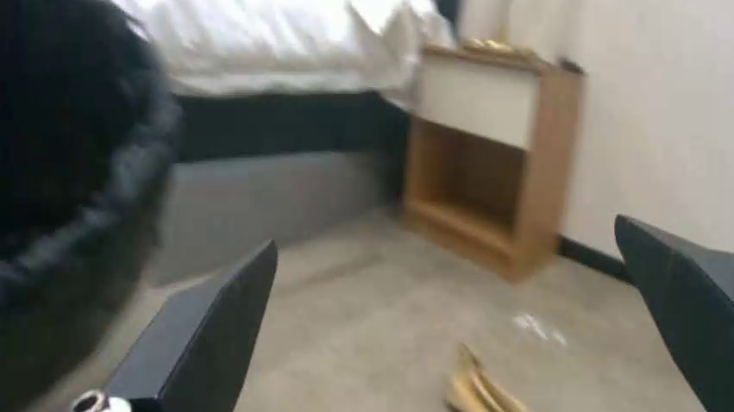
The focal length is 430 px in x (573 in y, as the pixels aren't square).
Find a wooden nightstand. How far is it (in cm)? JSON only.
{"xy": [496, 118], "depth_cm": 112.2}
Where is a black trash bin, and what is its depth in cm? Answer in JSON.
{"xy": [87, 103], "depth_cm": 43.4}
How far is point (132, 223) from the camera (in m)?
0.333
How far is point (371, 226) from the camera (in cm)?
133.3
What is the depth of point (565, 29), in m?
1.321
